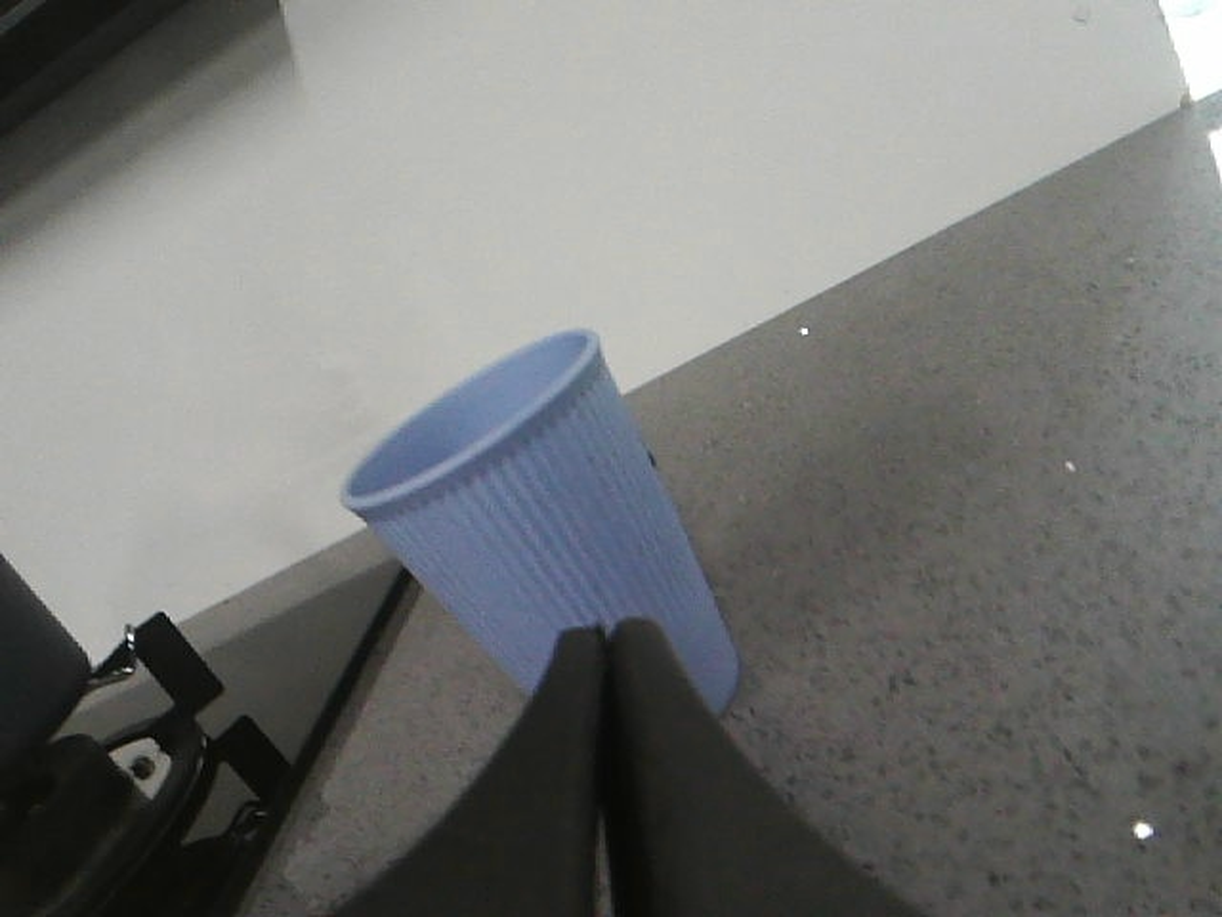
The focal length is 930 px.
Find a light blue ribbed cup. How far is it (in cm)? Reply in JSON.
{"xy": [516, 495], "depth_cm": 22.5}
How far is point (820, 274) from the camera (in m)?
0.541
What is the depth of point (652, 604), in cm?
24.7
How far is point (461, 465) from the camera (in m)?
0.219
